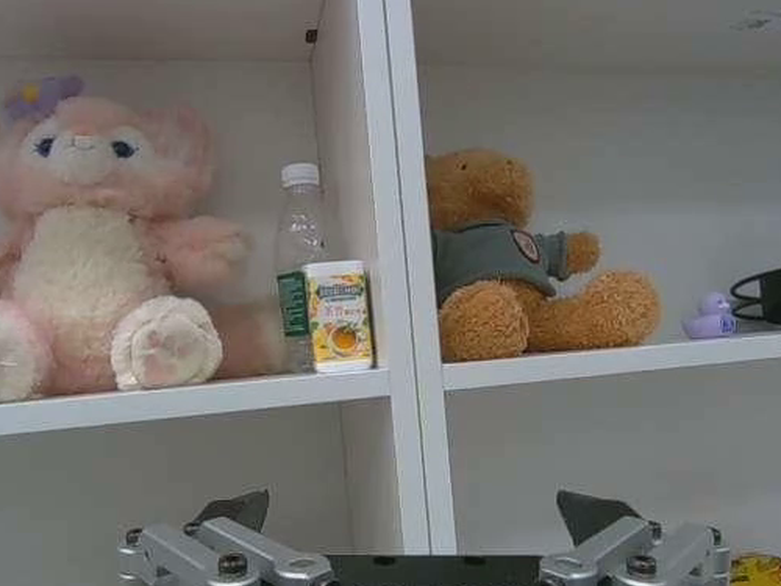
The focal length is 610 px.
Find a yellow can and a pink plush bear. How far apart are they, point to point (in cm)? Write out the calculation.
Yellow can: pixel (335, 283), depth ≈ 43.5 cm
Pink plush bear: pixel (67, 303), depth ≈ 44.8 cm
Difference in the image plane ≈ 19.9 cm
Depth difference = 44.8 - 43.5 = 1.3 cm
Total distance = √(difference in the image plane² + depth difference²) = √(19.9² + 1.3²) = 19.9 cm
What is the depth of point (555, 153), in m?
0.696
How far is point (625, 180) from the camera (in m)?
0.717
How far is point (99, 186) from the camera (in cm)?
47.8
